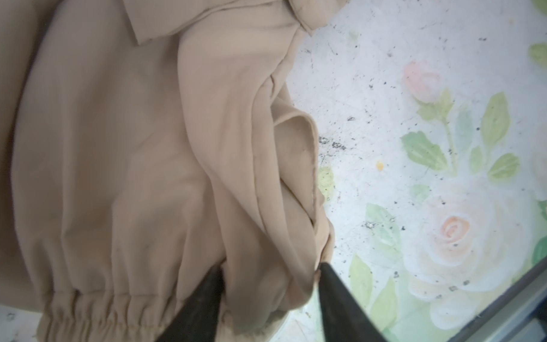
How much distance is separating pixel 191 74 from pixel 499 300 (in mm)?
330

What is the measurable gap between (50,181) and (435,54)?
316 mm

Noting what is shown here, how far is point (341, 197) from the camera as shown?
0.18 m

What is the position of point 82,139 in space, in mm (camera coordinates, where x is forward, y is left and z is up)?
(113, 108, 17)

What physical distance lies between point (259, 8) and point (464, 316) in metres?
0.30

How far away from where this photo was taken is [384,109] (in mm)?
188

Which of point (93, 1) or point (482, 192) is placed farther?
point (482, 192)

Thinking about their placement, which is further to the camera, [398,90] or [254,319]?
[398,90]

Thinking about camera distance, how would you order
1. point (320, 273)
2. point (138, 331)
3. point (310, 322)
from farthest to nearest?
point (310, 322) → point (138, 331) → point (320, 273)

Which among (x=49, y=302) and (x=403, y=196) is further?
(x=403, y=196)

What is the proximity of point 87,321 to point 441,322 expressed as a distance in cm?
27.9

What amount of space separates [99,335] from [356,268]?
0.603 ft

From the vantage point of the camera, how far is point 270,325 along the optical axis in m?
0.09

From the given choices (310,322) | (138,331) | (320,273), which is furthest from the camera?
(310,322)

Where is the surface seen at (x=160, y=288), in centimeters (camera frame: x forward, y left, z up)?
(10.4, 5.7, -5.5)

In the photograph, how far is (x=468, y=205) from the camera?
0.657 ft

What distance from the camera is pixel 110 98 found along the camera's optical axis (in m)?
0.12

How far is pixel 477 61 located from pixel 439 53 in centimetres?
4.2

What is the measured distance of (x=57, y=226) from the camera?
0.367ft

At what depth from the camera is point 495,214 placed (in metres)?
0.20

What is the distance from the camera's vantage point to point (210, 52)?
102 millimetres

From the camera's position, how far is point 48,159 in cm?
11.5

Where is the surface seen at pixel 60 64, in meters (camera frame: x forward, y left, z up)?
(0.109, 0.118, 0.055)
